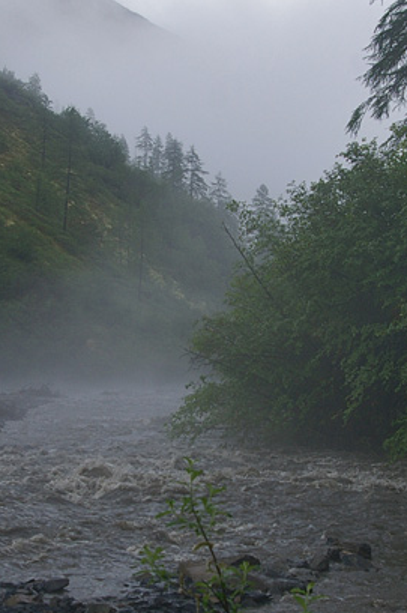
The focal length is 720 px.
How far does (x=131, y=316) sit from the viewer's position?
67.5m

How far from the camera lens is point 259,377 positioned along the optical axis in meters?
22.2

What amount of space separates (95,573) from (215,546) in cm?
210

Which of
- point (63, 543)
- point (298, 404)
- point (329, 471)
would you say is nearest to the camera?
point (63, 543)

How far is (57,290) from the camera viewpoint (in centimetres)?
6598

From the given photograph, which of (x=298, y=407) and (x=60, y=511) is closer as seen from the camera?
(x=60, y=511)

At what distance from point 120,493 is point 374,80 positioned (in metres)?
16.9

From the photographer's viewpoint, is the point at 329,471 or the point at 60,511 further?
the point at 329,471

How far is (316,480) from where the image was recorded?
54.4 ft

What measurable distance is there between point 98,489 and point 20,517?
2665 mm

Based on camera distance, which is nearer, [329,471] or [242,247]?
[329,471]

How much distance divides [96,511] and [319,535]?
163 inches

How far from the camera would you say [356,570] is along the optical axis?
32.7ft

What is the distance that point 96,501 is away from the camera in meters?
13.9

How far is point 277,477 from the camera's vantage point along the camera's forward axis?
1712 centimetres

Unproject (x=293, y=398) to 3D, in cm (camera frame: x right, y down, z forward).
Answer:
(273, 282, 2177)

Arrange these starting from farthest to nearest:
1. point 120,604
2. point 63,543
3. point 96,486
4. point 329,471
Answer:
point 329,471, point 96,486, point 63,543, point 120,604

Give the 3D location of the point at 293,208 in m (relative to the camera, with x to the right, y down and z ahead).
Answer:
(2.69, -2.91, 21.78)

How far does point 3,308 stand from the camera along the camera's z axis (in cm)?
5769

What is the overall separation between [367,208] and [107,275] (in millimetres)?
56584

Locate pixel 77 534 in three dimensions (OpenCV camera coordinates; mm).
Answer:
(-2067, 3735, 11623)

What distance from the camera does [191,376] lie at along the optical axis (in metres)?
56.7

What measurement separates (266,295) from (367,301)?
3.75 metres
